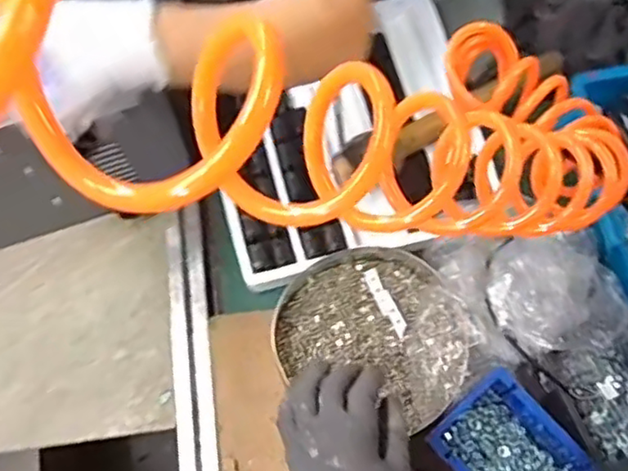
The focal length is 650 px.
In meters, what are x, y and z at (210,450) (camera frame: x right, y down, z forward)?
(-0.108, 0.227, 0.673)

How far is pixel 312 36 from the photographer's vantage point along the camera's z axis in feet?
1.916

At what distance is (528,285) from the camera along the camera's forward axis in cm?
60.9

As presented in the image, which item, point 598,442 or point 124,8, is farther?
point 598,442

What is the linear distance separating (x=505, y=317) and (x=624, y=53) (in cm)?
39.7

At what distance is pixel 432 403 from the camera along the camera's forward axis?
61.9 cm

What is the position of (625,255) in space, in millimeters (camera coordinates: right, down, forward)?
(314, 21, 638)

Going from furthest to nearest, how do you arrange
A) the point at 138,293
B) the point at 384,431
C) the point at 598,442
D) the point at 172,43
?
1. the point at 138,293
2. the point at 598,442
3. the point at 172,43
4. the point at 384,431

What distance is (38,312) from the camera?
0.726 m

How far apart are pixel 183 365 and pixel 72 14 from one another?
1.190ft

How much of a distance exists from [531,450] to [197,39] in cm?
48.3

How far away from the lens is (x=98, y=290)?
2.422 ft

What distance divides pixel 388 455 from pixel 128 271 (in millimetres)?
435

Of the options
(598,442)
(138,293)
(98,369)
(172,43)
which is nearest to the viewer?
(172,43)

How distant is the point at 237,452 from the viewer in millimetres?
638

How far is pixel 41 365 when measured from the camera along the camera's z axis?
0.709 meters

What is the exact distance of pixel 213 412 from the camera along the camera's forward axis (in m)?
0.689

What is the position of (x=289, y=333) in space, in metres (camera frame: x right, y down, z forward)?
(-0.024, 0.100, 0.654)

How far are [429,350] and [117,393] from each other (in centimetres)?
32.6

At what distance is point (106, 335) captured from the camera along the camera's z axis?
2.333ft

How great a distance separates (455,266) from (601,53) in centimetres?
34.0

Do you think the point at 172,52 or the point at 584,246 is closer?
the point at 172,52

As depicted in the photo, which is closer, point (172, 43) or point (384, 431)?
point (384, 431)
